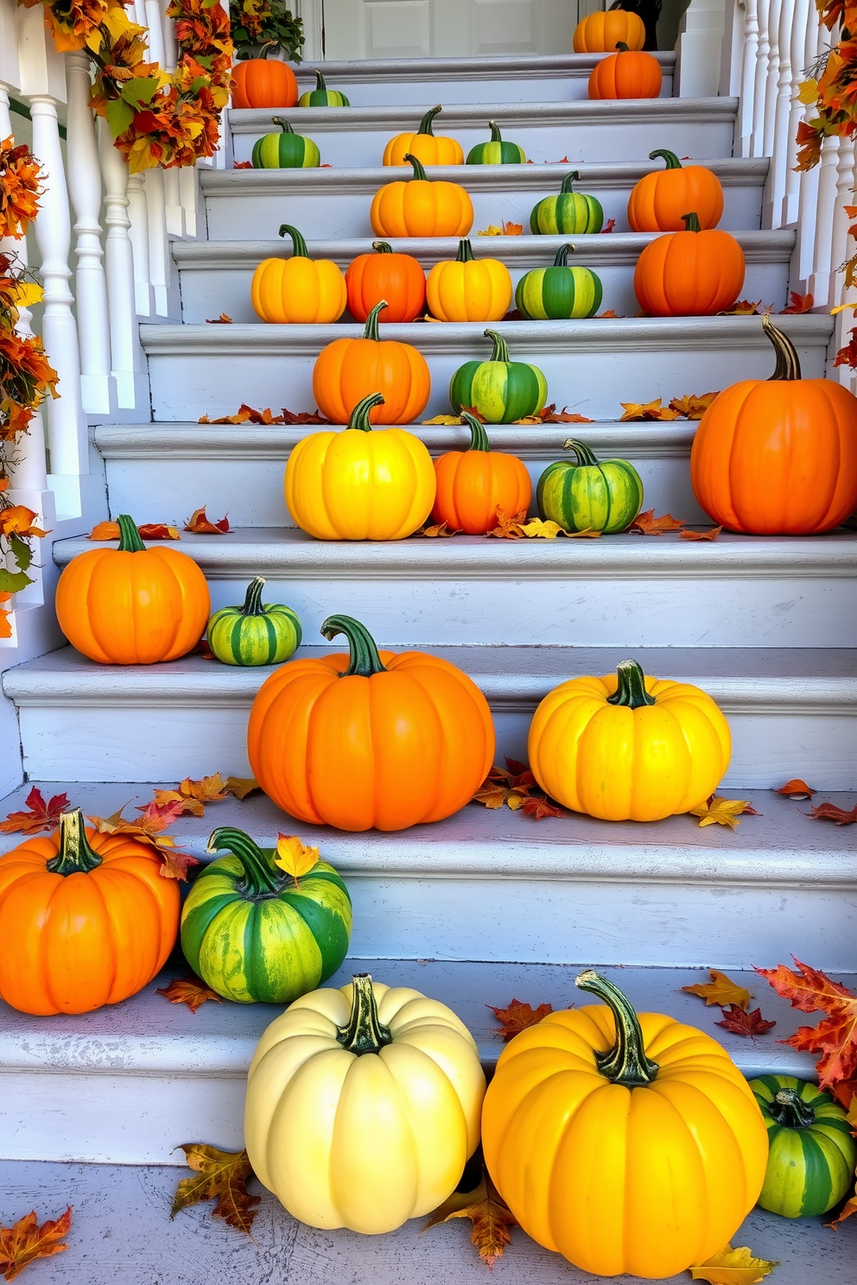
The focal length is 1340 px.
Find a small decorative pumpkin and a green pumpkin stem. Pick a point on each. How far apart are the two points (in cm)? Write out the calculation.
Small decorative pumpkin: at (363, 1106), depth ≈ 151.5 cm
Green pumpkin stem: at (626, 1036), depth ≈ 151.4 cm
Difference in the image plane ≈ 30.8 cm
Depth difference = 151.5 − 151.4 = 0.1 cm
Total distance = √(difference in the image plane² + depth difference²) = √(30.8² + 0.1²) = 30.8 cm
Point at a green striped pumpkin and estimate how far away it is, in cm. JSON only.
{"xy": [263, 924], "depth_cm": 172.8}
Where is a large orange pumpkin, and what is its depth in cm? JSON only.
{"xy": [371, 737], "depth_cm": 185.6}
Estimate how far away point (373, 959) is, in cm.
198.1
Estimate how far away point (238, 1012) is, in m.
1.794
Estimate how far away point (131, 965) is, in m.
1.767
